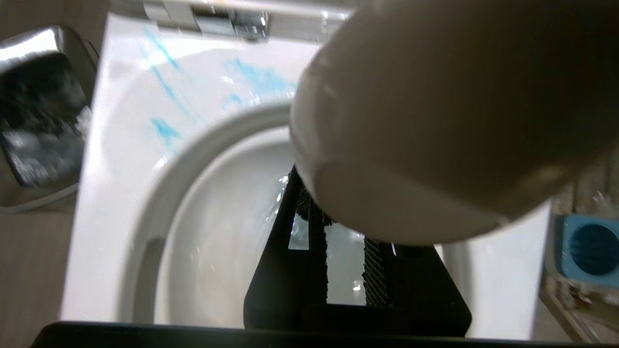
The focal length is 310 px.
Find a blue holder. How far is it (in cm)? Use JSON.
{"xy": [587, 236], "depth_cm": 48.7}
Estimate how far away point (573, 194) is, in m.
0.61
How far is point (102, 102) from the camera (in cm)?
26.5
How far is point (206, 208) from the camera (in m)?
0.35
